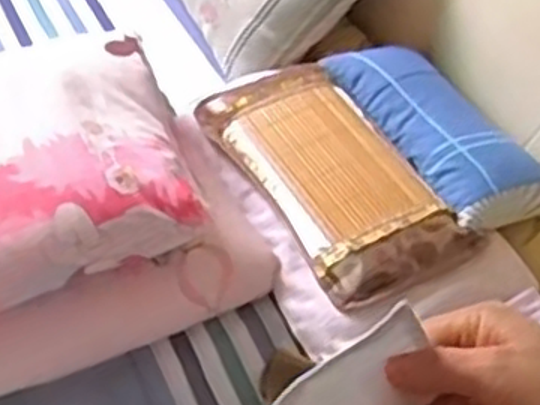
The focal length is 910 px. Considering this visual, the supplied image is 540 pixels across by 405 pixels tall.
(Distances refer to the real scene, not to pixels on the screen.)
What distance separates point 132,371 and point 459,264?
425 mm

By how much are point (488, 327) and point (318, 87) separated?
3.165 ft

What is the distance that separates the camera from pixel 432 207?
1171 millimetres

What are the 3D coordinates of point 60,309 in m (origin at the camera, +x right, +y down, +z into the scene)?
(-0.253, 0.129, 1.109)

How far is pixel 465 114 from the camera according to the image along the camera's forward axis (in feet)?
4.27

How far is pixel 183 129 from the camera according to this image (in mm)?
1329

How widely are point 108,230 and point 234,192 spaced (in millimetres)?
274

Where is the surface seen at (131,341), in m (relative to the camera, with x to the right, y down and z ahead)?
(-0.172, 0.171, 1.140)

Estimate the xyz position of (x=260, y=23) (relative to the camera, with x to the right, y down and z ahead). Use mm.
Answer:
(-16, -287, 1439)

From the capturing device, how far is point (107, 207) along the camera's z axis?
104.0 centimetres

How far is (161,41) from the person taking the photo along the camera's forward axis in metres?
1.62

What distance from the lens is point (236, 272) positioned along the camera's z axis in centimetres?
117.7

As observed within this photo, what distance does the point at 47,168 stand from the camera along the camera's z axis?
1062 mm

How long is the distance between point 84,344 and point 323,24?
0.62 metres

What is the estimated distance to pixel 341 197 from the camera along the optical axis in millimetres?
1186

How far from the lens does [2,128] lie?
43.61 inches
